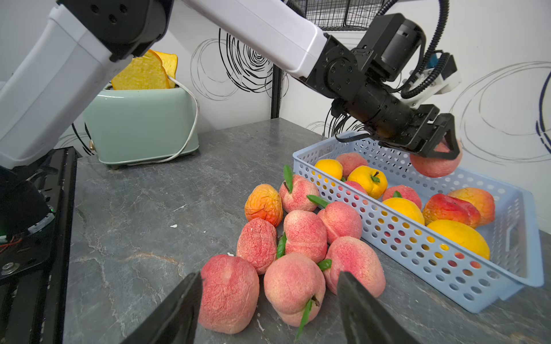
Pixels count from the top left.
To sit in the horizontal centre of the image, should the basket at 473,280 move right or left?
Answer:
Left.
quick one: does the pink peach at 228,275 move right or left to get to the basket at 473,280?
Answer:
Right.
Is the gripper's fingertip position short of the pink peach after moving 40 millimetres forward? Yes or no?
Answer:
Yes.
